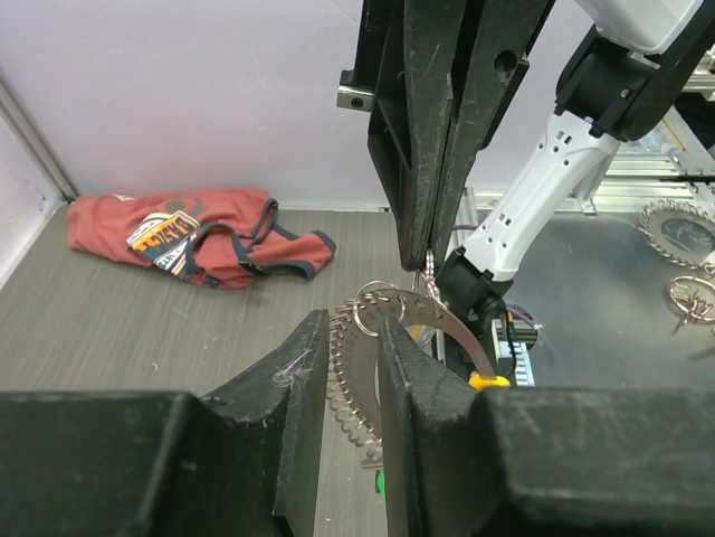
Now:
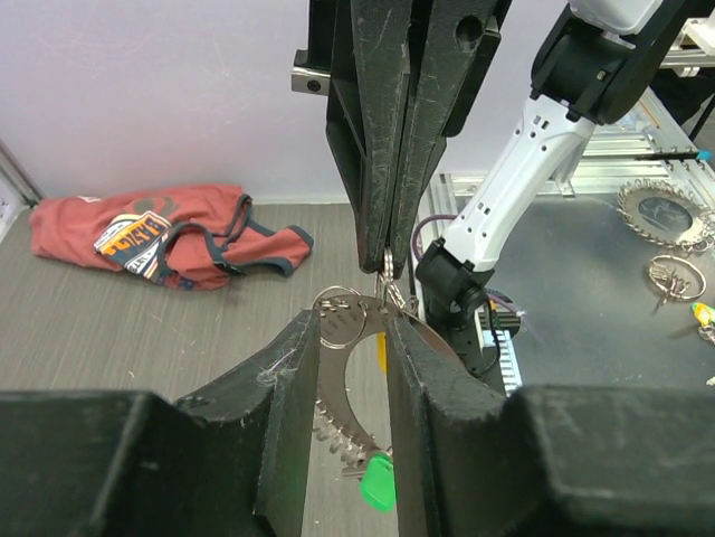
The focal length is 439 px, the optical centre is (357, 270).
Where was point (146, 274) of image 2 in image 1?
[174, 271]
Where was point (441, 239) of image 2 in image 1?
[462, 249]
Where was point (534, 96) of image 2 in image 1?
[558, 112]
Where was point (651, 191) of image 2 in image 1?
[675, 213]
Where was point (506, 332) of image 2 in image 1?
[523, 344]
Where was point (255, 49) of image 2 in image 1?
[289, 60]
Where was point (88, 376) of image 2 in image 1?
[114, 365]
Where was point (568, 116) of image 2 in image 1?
[591, 132]
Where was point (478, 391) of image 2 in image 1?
on the gripper
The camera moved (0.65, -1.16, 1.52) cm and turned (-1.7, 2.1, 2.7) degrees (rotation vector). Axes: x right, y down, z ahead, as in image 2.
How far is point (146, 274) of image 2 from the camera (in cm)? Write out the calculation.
Same point in image 1: (174, 271)
Lens distortion: small
Corrected for the turn = (174, 271) rotated by (1.7, -2.1, -2.7) degrees = (155, 267)
Shift in x = 155 - 146 = 9 px, too small to triangulate
Depth ≈ 67.1 cm
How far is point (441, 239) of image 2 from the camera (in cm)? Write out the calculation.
Same point in image 1: (462, 249)
Lens distortion: small
Corrected for the turn = (462, 249) rotated by (1.7, -2.1, -2.7) degrees = (444, 232)
Shift in y = 232 - 239 = -7 px, too small to triangulate
Depth ≈ 53.5 cm
